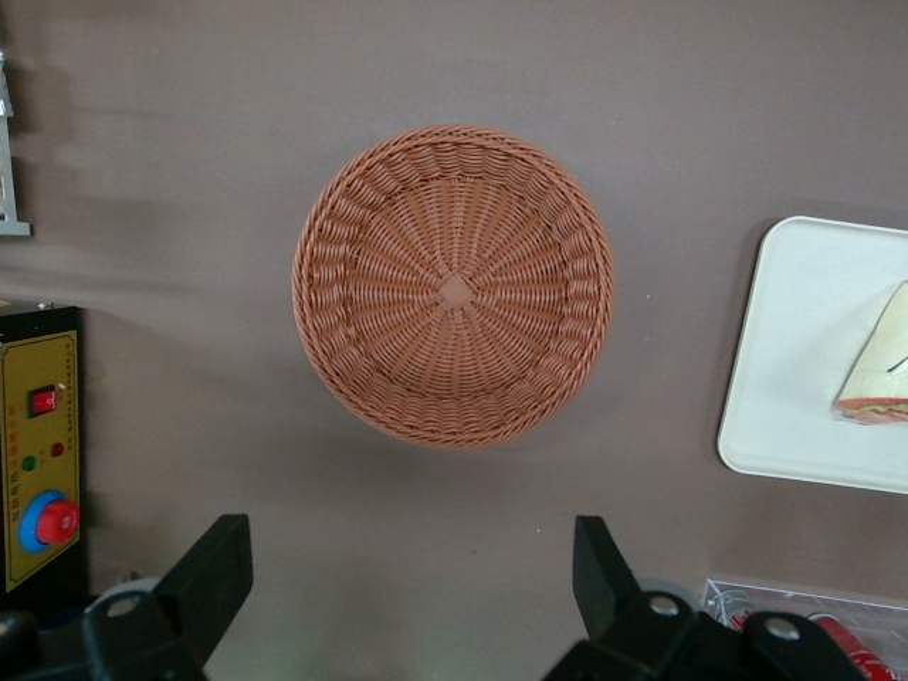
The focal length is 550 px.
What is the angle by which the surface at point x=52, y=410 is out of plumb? Around 1°.
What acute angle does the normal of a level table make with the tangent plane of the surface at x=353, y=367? Around 36°.
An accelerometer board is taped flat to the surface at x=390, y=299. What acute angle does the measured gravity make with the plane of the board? Around 89°.
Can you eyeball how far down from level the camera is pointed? Around 82°.
